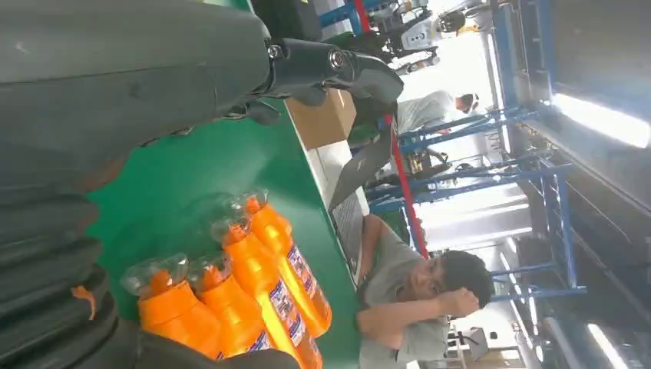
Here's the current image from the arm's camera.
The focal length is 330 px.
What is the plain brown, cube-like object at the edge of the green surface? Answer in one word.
Box
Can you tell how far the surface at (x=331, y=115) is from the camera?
about 82.9 centimetres
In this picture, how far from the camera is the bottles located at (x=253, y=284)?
about 41.3 centimetres
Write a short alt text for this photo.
A dark robotic hand reaches over a green work surface holding orange bottles, while a person rests their head on their hand nearby.
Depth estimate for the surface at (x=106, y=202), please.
about 33.1 centimetres
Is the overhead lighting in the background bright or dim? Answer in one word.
Bright
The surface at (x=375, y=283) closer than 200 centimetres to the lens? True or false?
true
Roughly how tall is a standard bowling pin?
About 38 cm (15 inches)
